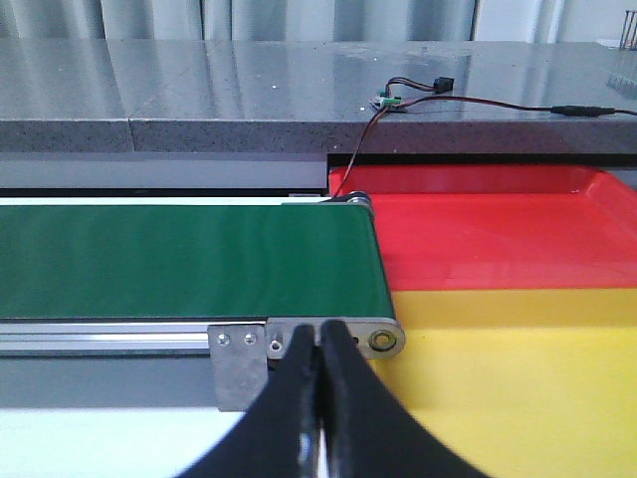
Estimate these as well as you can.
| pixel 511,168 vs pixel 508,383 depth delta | 248 millimeters |
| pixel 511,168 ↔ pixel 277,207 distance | 314 millimeters |
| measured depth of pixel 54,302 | 298 millimeters |
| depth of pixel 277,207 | 412 millimeters |
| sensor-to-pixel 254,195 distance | 607 millimeters |
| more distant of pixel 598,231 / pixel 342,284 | pixel 598,231 |
